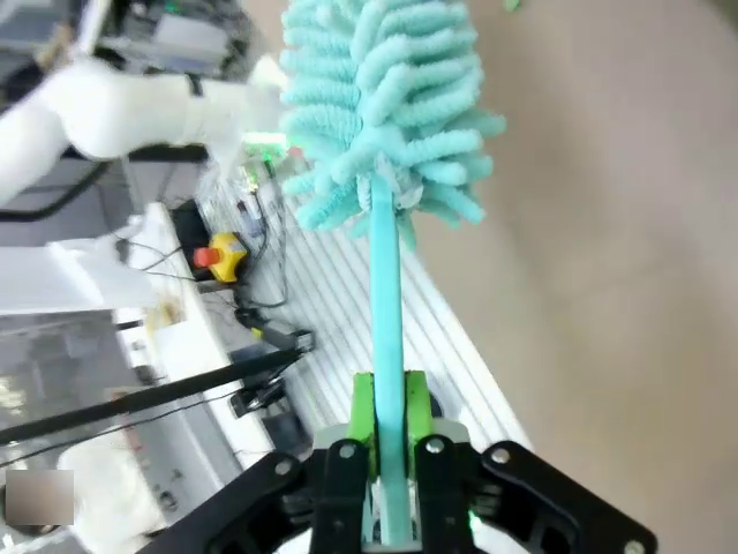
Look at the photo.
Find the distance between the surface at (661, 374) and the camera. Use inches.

10.9 inches

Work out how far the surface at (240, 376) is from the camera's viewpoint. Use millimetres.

533 millimetres

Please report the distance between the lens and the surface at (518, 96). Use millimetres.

322 millimetres

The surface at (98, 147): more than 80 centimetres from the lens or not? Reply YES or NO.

NO

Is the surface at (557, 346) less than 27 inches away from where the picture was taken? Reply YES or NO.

YES

